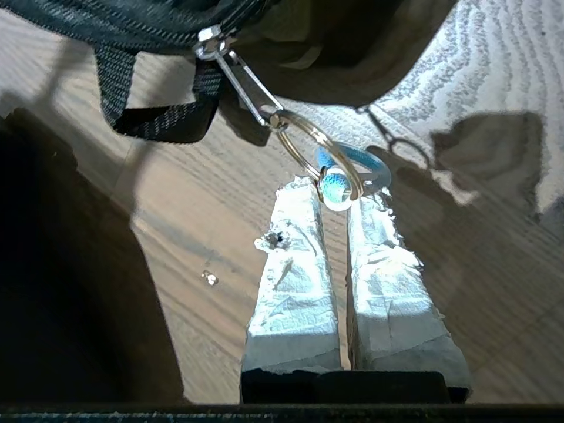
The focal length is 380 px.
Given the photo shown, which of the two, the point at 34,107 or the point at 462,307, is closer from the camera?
the point at 462,307

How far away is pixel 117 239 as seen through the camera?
0.372 metres

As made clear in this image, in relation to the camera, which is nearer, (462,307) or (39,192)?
(462,307)

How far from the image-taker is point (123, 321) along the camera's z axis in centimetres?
40.1

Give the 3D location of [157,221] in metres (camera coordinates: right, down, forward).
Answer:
(-0.113, 0.010, 0.351)

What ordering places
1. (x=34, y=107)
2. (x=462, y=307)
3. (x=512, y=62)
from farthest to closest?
(x=34, y=107) > (x=462, y=307) > (x=512, y=62)

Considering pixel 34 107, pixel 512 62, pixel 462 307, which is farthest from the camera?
pixel 34 107

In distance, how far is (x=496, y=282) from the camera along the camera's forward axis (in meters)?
0.260

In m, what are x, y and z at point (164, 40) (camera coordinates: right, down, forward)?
(-0.039, -0.057, 0.129)

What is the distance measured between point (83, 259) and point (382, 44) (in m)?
0.345

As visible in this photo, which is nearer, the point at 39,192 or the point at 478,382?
the point at 478,382

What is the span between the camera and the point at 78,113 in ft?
1.146

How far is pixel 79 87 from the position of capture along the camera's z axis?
1.122ft

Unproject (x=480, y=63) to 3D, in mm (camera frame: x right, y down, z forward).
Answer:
(125, -93, 231)

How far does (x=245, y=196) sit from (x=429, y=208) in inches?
5.56

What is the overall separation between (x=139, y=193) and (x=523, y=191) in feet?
1.008

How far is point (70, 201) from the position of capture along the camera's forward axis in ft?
1.241

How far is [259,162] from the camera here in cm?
29.8

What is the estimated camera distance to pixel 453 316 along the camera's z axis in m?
0.277

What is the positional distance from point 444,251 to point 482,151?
7.4 cm

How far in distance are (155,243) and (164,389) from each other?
0.560 ft

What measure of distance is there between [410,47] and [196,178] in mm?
192

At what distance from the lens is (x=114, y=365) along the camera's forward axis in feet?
1.326
